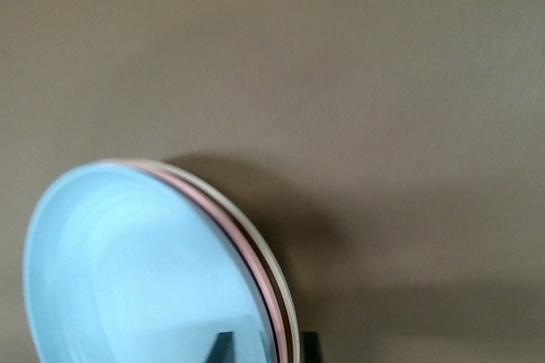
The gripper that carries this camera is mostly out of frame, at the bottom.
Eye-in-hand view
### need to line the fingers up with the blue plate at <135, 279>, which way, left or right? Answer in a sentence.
To line up with the blue plate at <135, 279>, the gripper must shift left.

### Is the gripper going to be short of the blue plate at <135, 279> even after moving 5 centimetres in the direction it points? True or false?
false

